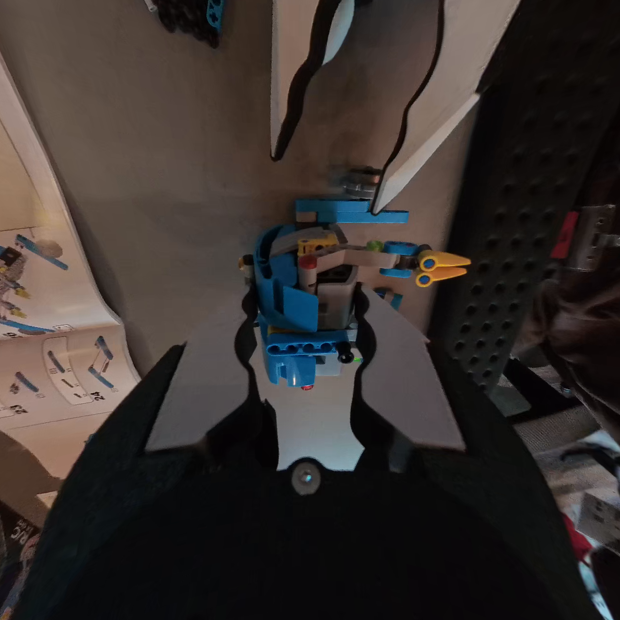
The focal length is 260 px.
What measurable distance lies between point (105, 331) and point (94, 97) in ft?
0.547

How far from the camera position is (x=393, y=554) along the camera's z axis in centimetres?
4.2

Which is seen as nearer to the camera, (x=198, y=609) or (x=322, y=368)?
(x=198, y=609)

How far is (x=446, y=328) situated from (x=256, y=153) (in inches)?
9.22

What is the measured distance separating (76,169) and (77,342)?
0.135 m

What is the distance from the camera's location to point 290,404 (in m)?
0.302

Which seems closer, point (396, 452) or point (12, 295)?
point (396, 452)

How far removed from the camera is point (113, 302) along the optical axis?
218mm

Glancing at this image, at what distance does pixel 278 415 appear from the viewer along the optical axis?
0.307 m

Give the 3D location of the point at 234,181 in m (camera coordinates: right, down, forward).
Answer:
(-0.056, -0.096, 0.194)

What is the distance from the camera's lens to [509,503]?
0.051 m

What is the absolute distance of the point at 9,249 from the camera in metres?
0.180

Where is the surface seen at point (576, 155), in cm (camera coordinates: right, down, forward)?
(21.1, -12.2, 20.6)

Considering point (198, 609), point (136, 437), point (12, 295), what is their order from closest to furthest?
point (198, 609) < point (136, 437) < point (12, 295)

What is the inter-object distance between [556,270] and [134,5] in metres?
0.458

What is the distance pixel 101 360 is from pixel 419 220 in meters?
0.301

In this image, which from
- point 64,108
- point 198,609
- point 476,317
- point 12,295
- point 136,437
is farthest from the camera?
point 476,317

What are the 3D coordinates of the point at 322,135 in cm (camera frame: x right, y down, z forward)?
(0.9, -12.8, 19.0)

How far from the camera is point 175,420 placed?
0.066 m

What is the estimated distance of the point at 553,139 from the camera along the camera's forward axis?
0.198m

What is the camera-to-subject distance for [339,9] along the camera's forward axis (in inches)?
4.95

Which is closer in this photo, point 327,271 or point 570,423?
point 327,271

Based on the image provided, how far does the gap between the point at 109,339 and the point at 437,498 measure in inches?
10.23
